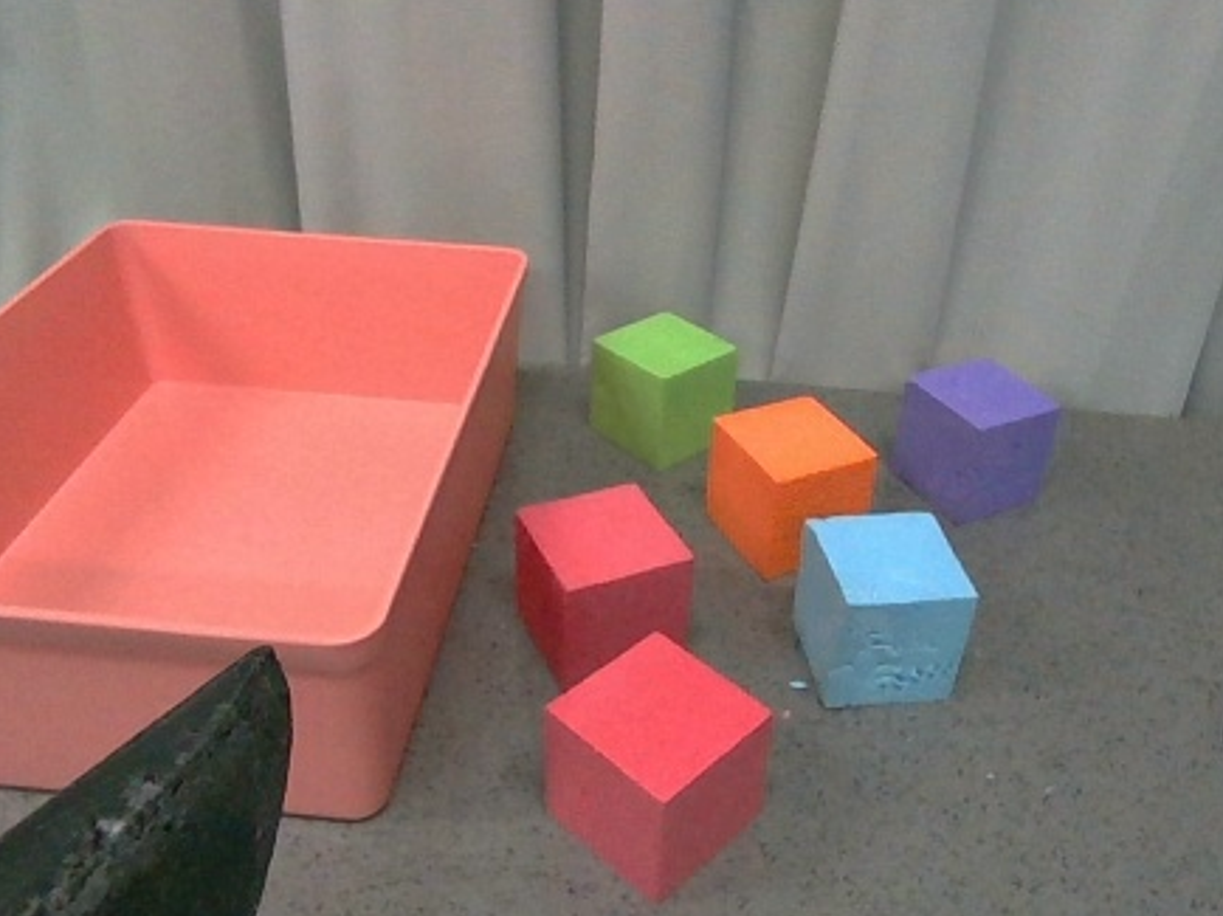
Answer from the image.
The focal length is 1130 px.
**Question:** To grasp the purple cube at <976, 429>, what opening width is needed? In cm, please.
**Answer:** 8.1

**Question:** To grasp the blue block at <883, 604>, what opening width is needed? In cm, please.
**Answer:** 8.1

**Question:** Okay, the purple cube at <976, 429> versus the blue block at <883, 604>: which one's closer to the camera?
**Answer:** blue block

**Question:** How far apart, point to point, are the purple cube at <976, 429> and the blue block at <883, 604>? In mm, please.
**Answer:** 160

